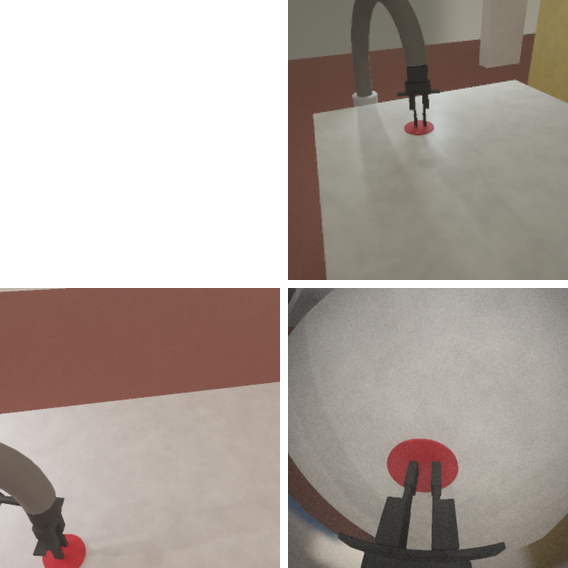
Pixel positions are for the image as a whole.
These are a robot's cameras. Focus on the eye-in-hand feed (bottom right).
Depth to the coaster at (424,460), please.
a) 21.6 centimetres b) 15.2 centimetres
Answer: b
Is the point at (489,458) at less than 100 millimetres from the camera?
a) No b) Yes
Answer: a
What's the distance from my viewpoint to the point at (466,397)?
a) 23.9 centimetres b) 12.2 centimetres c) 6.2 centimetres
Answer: b
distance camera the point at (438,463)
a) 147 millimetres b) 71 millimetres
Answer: a
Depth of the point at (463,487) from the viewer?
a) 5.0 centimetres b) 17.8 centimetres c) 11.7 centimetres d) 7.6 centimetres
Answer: b
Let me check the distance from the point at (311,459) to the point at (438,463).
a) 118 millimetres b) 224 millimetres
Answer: b
